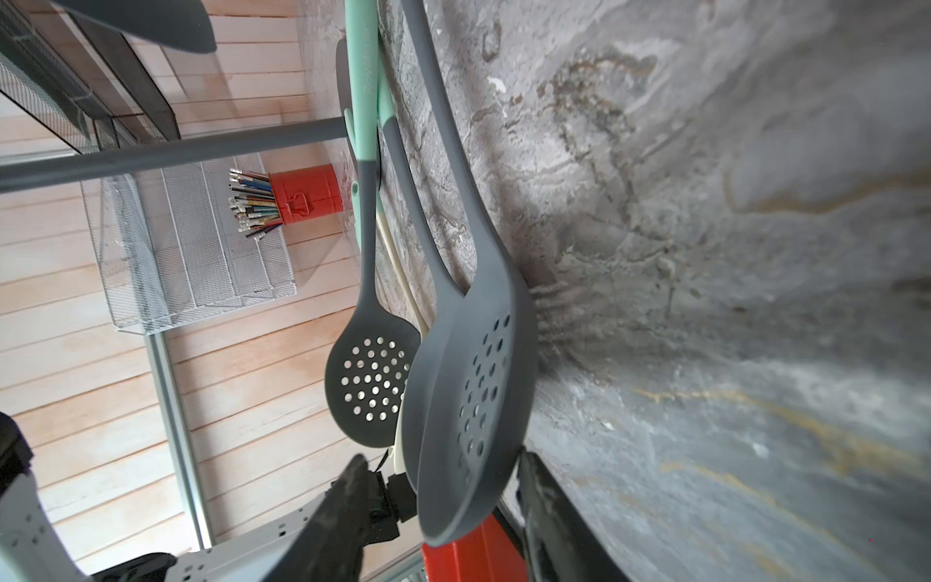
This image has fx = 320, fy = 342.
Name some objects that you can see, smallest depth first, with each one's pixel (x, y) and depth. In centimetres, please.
1. gray utensil: [422, 377], 22.6 cm
2. gray utensil: [368, 366], 27.6 cm
3. red container: [304, 194], 61.6 cm
4. wire mesh basket: [170, 250], 67.5 cm

